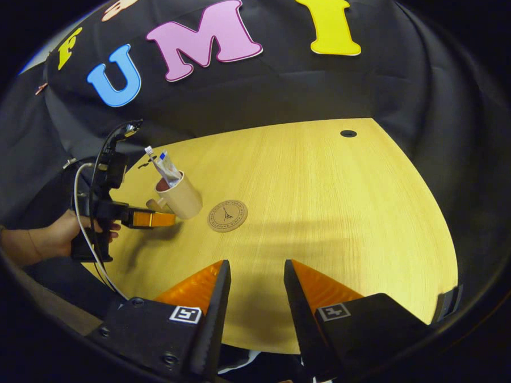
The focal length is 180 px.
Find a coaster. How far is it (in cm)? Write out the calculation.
Position in the image: (225, 219)
Edges: (209, 225), (246, 206)
Size in the image = sqrt((246 - 209)^2 + (225 - 206)^2) = 42 px
Actual size: about 8.9 cm
Distance = focal length * actual size / size in the image = 180 * 8.9 / 42 = 38.1 cm
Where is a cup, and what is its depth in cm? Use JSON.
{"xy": [180, 197], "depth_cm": 36.8}
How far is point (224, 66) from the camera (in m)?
0.487
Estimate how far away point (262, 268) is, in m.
0.257
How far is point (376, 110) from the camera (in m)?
0.503
